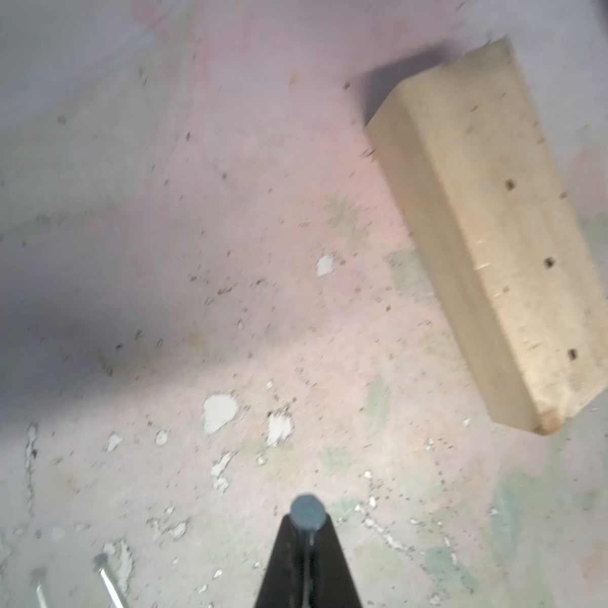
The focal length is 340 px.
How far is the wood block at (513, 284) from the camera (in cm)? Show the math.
Actual size ≈ 19.4 cm
Edge pixels: (431, 69), (565, 420)
Size in the image = √((565 - 431)² + (420 - 69)²) = 376 px
Depth = focal length · actual size / size in the image = 340 · 19.4 / 376 = 17.5 cm
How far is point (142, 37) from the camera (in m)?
0.177
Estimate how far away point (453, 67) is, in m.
0.179
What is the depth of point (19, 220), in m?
0.163
